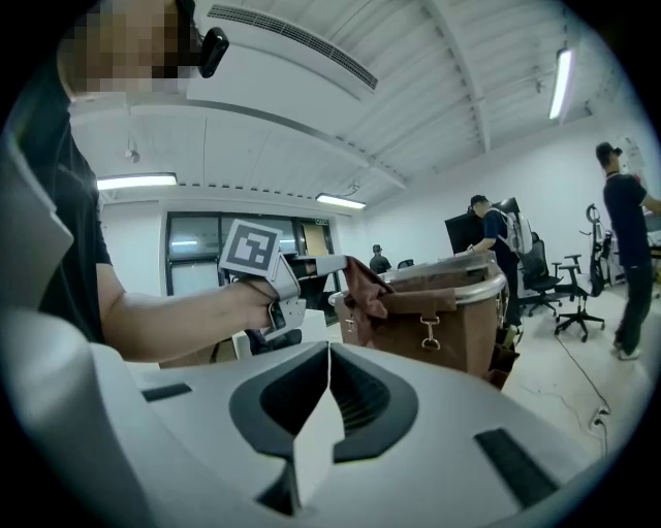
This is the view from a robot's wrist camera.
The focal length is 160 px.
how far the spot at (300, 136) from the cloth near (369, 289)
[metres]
2.00 m
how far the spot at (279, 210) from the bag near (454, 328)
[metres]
3.55 m
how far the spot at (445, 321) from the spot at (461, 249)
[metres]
2.71 m
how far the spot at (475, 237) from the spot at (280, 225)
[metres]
3.77 m
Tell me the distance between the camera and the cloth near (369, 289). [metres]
0.27 m
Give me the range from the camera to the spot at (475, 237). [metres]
1.89 m
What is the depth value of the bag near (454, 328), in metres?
0.19 m
